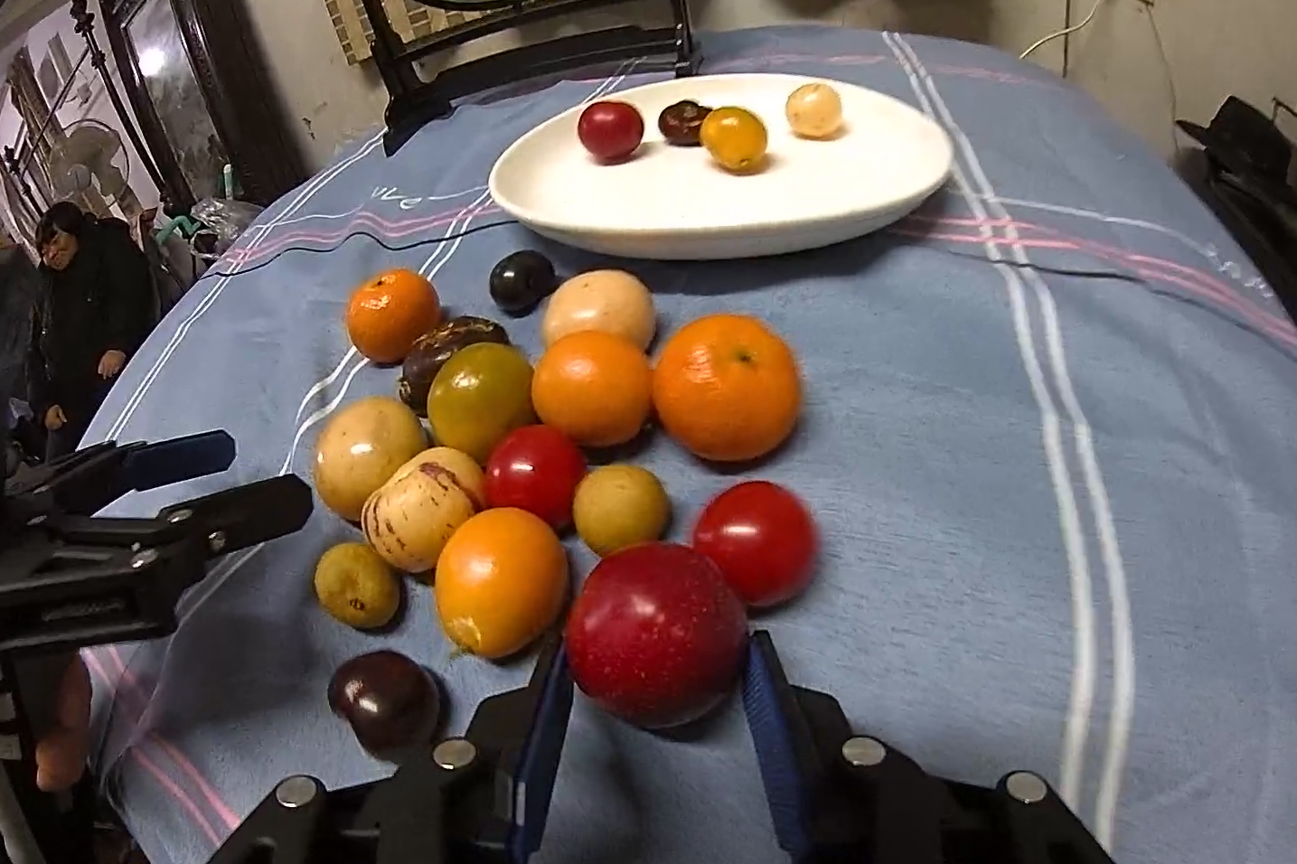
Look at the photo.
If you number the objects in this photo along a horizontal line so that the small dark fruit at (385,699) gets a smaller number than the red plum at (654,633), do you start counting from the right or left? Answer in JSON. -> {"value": "left"}
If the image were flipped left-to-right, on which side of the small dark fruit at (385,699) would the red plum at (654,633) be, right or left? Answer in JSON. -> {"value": "left"}
